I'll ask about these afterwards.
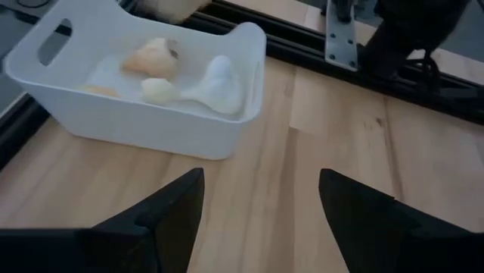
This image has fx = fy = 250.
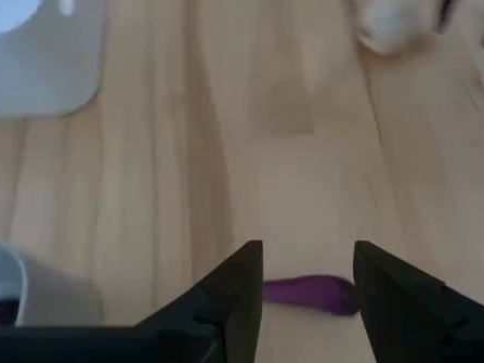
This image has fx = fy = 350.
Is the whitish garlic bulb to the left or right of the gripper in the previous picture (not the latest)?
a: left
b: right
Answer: a
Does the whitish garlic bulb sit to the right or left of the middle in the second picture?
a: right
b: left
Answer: a
